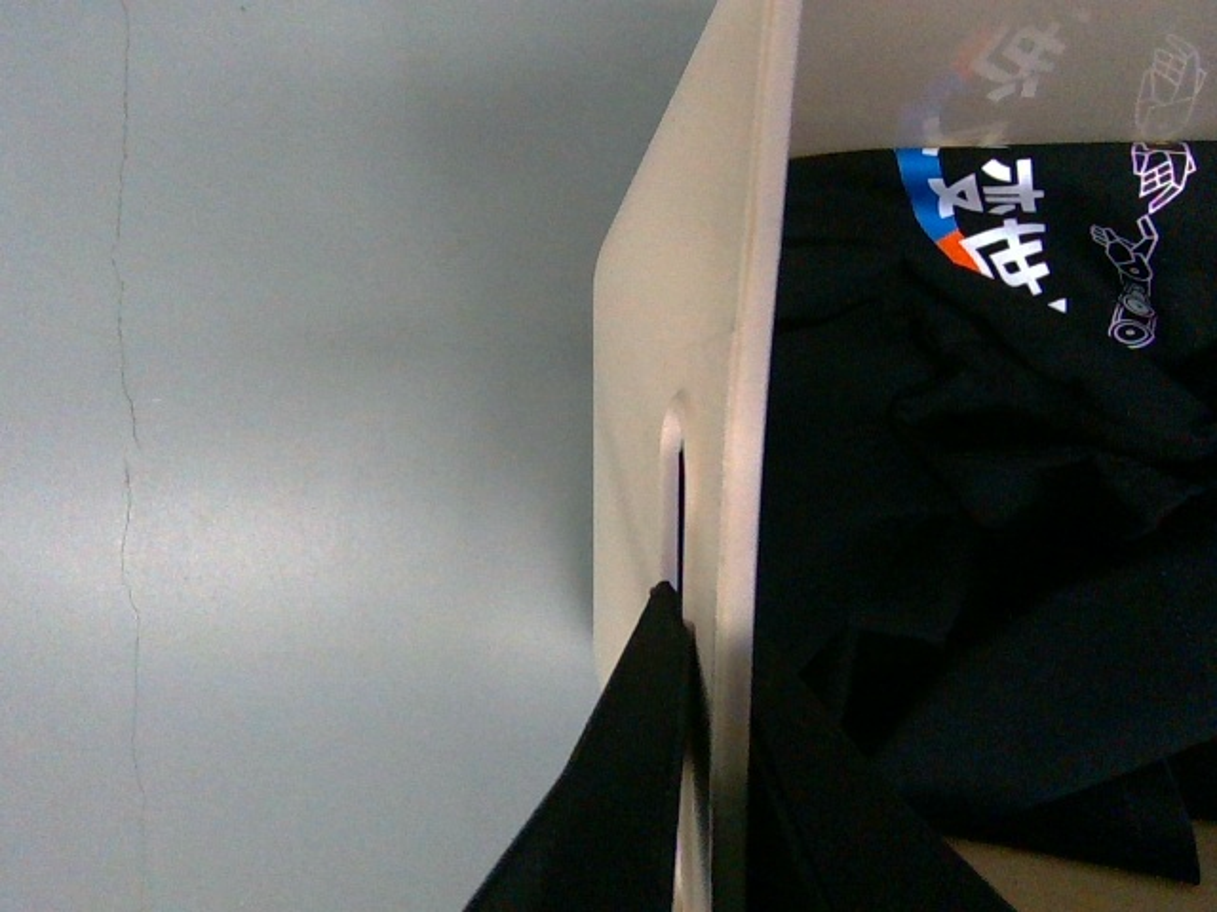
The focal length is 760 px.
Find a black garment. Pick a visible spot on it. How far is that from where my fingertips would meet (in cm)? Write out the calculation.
Where the fingertips would meet: at (684, 604), depth ~ 10.2 cm
Black garment: at (985, 584), depth ~ 28.2 cm
Ahead = object depth - fingertip depth = 28.2 - 10.2 = 18.0 cm
Right of the fingertips ~ 13.1 cm
Down from the fingertips ~ 2.5 cm
Straight-line distance = sqrt(ahead**2 + right**2 + down**2) = sqrt(18.0**2 + 13.1**2 + 2.5**2) = 22.4 cm
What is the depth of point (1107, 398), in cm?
27.5
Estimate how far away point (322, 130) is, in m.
0.318
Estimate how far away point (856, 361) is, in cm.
28.2
